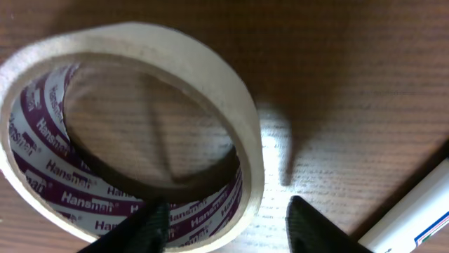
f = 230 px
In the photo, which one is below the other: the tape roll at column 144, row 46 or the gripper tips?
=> the gripper tips
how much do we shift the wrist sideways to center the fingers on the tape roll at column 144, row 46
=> 1.8 cm left
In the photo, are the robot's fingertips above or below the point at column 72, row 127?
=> below
